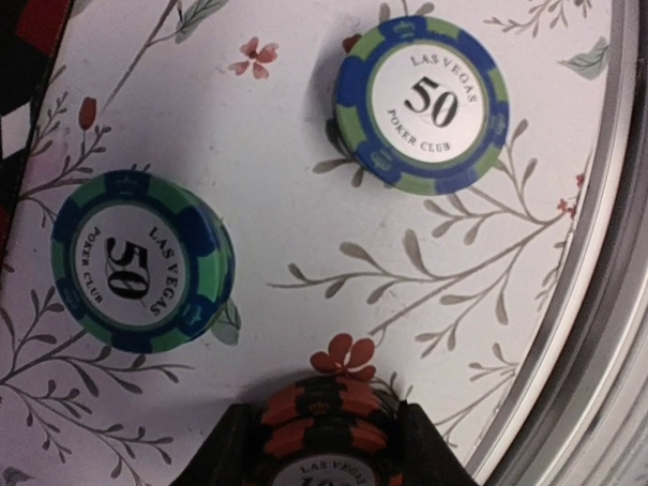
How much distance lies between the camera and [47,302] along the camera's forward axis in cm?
8.3

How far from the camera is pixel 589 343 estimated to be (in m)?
0.116

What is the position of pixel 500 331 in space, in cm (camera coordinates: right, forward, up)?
(5.2, 9.8, -2.6)

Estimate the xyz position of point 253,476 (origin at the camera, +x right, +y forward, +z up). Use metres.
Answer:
(-0.015, 0.067, -0.051)

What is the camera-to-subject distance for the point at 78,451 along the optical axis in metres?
0.094

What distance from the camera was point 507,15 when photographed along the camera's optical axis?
3.13 inches

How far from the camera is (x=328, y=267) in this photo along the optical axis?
0.089m

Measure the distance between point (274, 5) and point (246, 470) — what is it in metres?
0.104

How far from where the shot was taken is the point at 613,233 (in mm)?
113

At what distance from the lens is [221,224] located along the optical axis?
3.21 inches

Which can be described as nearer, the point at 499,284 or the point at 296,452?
the point at 296,452

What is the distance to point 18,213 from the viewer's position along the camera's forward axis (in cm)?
7.7

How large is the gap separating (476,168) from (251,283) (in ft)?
0.193

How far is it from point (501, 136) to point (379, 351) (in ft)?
0.205

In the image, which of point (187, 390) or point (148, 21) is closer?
point (148, 21)

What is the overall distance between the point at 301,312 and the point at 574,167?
9.0cm
